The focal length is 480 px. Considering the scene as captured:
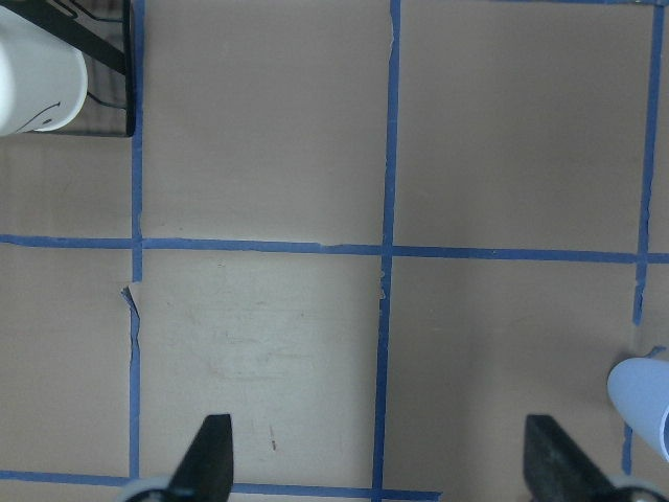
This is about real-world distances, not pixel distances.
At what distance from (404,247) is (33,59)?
327 mm

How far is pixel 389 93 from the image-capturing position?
0.45 metres

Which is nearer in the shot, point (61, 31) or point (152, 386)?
point (61, 31)

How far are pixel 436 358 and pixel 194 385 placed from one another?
0.777ft

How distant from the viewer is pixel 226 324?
47.0cm

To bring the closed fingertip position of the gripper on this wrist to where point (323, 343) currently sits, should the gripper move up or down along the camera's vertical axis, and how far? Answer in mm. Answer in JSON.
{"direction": "down", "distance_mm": 30}

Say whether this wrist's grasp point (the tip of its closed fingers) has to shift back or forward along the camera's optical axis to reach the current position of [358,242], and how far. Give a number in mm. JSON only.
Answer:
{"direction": "forward", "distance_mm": 303}

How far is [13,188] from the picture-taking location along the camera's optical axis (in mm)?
466

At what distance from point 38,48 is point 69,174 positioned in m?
0.16

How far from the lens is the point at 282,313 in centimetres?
46.9

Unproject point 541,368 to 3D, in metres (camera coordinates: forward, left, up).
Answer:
(0.467, -0.197, -0.111)

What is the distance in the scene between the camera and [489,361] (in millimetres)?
467

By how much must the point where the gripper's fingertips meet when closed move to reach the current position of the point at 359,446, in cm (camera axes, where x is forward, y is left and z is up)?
(31.5, -0.9, -13.2)

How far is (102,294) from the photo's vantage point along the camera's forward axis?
1.545 ft

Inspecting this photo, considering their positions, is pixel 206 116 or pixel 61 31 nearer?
pixel 61 31

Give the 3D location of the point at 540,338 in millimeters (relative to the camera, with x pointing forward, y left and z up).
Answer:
(465, -195, -82)

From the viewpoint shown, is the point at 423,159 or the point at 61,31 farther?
the point at 423,159

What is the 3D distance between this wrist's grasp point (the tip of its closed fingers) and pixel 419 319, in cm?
31.3

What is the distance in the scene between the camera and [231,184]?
46.2 centimetres

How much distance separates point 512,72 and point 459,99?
0.06 m

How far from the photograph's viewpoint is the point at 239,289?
46.8 cm

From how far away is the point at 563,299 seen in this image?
46.2cm

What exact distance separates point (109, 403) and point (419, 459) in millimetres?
310

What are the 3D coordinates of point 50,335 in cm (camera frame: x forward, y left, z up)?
(47.5, 28.1, -8.1)

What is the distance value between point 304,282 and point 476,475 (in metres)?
0.25
